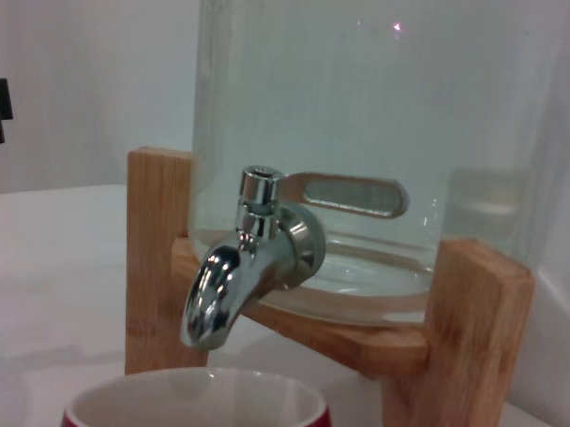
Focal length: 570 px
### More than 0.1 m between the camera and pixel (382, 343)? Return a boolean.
True

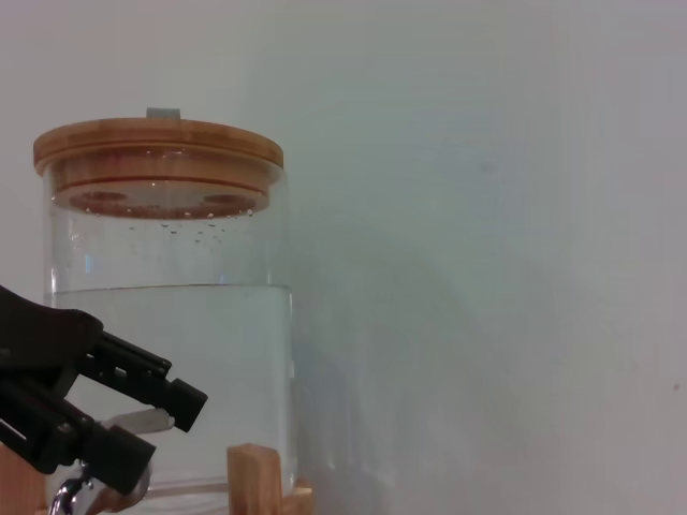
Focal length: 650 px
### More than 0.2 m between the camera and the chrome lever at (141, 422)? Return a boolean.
True

